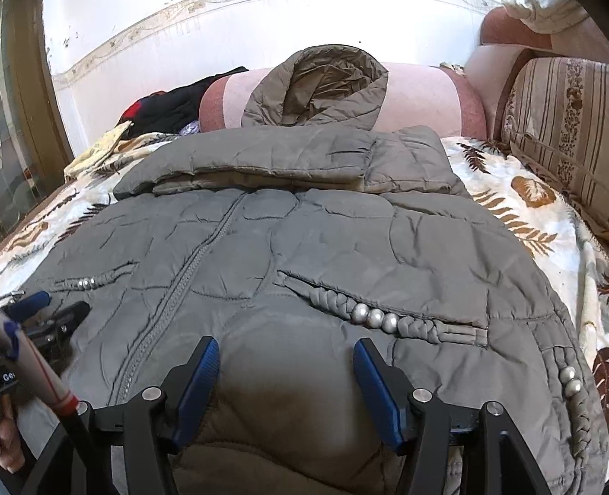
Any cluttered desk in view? Nope.
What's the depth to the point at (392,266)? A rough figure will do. 17 centimeters.
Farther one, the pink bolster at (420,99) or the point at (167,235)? The pink bolster at (420,99).
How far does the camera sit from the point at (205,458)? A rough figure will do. 8 centimeters.
